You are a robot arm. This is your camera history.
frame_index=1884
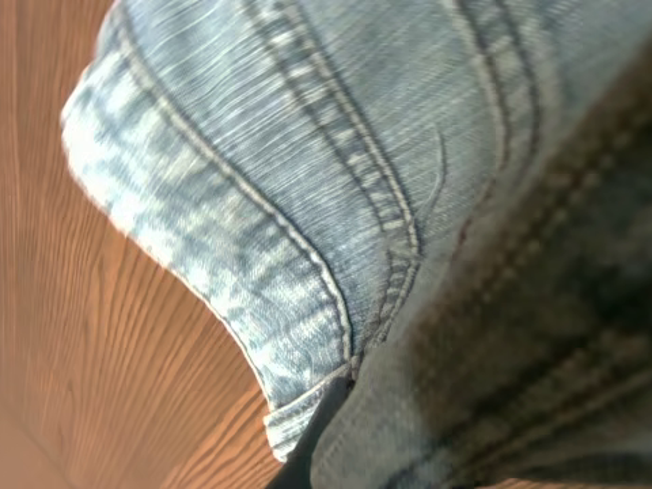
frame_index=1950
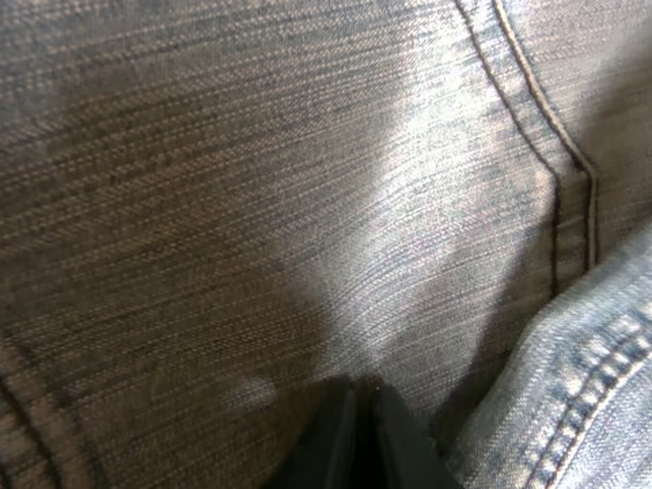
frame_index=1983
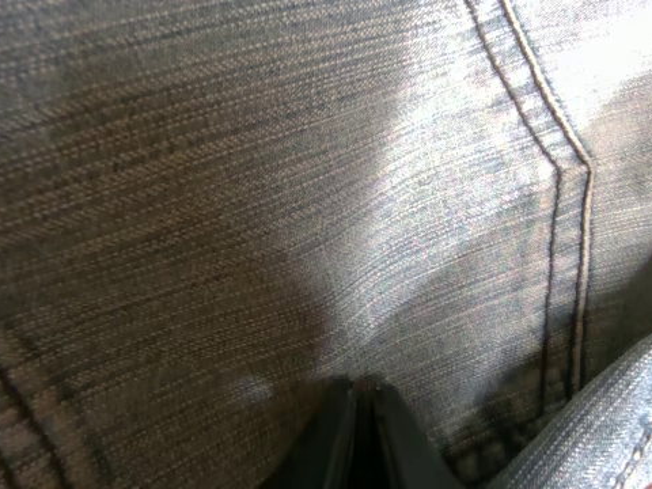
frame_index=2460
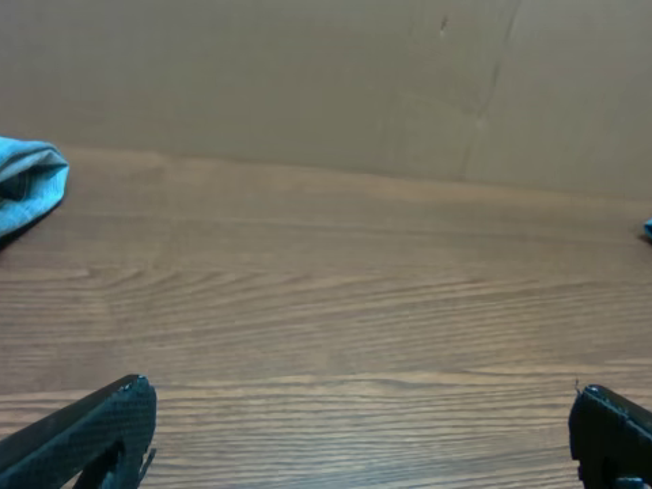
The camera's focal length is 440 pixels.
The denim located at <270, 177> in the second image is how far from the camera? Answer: 8.3 centimeters
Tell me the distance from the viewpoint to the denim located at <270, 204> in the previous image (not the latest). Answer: 7.9 centimeters
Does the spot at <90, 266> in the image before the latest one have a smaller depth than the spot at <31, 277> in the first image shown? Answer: yes
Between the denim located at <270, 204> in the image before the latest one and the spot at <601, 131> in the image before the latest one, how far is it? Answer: 7.6 centimeters
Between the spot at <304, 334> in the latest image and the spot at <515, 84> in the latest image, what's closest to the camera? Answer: the spot at <304, 334> in the latest image
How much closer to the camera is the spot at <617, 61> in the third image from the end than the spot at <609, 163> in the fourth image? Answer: 61.9 centimeters
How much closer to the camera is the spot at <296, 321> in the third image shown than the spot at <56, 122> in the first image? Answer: 16.5 centimeters
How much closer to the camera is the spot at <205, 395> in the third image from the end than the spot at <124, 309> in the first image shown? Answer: 20.4 centimeters
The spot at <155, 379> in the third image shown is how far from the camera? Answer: 7.9 centimeters
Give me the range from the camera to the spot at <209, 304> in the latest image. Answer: 36.4 centimeters
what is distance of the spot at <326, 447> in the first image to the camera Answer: 6.4 centimeters
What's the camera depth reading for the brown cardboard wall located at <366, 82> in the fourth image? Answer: 58.5 centimeters
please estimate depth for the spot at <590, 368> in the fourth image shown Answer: 36.5 centimeters
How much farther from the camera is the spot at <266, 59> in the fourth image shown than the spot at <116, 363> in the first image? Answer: 22.1 centimeters
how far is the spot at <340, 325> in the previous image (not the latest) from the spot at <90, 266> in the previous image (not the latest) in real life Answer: 4.4 centimeters
